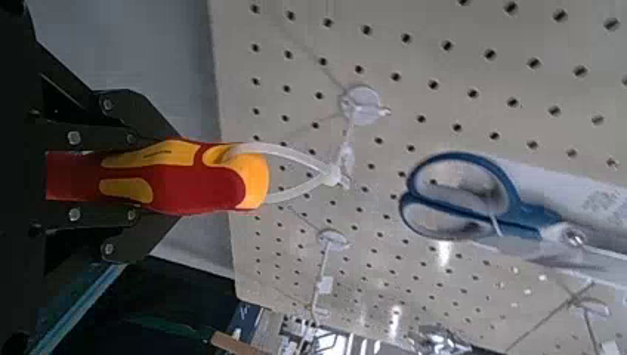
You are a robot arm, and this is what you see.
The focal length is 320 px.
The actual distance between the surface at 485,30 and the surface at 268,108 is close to 18 centimetres.
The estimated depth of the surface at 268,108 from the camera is 29 centimetres.
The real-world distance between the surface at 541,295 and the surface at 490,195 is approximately 24 centimetres.
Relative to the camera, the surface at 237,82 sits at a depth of 28 centimetres.
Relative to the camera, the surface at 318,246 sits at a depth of 39 centimetres.
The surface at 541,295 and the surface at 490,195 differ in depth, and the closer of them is the surface at 490,195.
